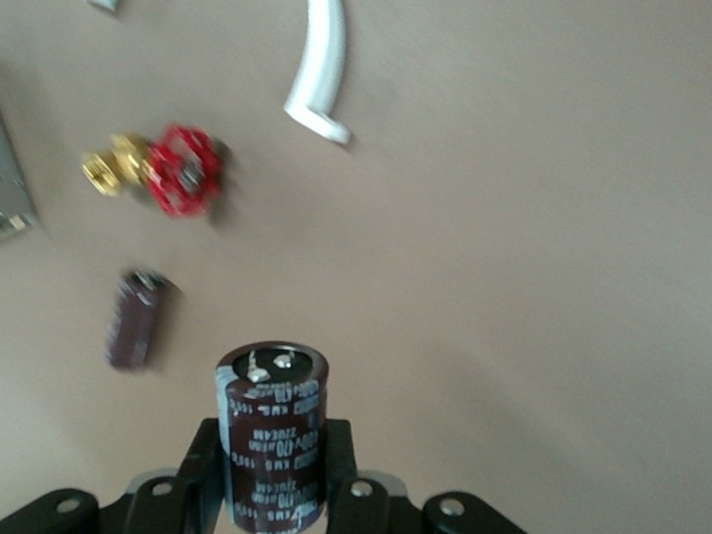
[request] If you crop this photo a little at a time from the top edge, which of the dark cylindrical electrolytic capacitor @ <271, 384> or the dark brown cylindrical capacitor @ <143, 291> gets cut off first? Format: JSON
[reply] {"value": "the dark brown cylindrical capacitor"}
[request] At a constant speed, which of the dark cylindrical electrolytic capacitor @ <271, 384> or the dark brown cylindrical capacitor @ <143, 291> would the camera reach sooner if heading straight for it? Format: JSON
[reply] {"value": "the dark cylindrical electrolytic capacitor"}
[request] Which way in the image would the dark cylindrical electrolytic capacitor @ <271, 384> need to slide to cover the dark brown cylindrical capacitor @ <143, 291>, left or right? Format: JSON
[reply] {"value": "left"}
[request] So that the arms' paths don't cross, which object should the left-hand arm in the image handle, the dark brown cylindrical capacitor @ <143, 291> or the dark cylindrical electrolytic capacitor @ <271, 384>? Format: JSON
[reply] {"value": "the dark brown cylindrical capacitor"}
